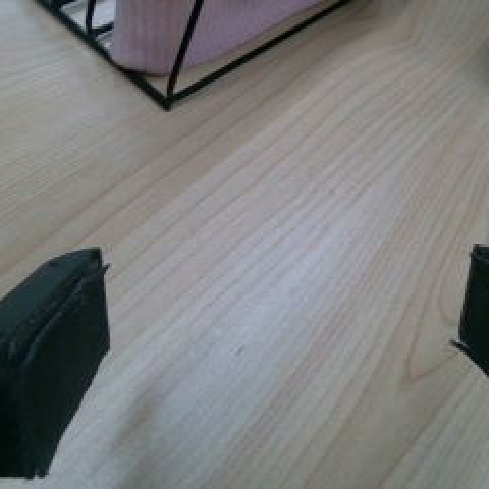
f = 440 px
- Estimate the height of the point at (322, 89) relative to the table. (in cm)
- 0.0 centimetres
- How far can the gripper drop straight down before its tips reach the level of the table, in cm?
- 4.8 centimetres
